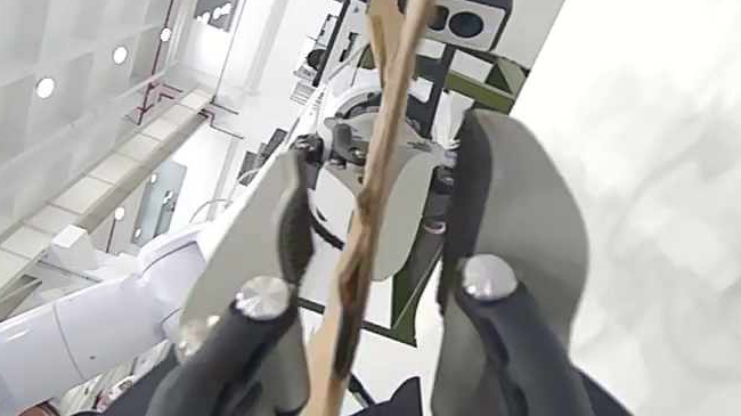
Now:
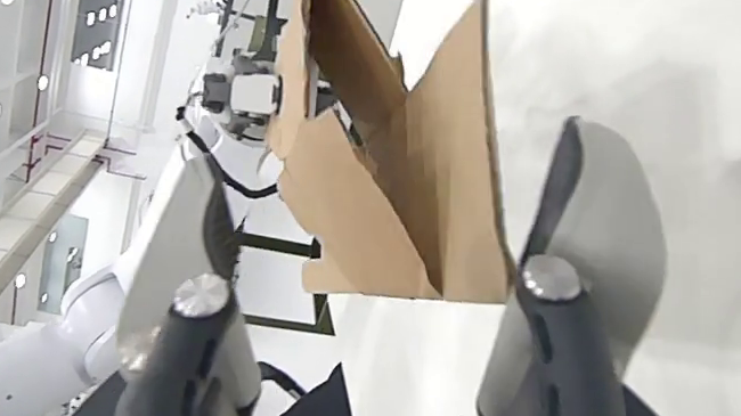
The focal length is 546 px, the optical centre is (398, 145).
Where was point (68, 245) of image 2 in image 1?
[166, 188]
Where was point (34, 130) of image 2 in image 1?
[152, 77]
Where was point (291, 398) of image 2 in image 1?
[358, 404]
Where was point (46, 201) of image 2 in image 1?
[152, 145]
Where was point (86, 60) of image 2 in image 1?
[206, 19]
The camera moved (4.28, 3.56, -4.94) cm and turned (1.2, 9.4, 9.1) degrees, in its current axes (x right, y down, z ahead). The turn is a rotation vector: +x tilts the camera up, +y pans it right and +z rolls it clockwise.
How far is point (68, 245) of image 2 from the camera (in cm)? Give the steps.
In image 1: (166, 188)
Lens distortion: too large to triangulate
Estimated depth ≈ 560.0 cm
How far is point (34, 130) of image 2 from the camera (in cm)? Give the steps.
In image 1: (152, 77)
Lens distortion: too large to triangulate
Estimated depth ≈ 610.5 cm
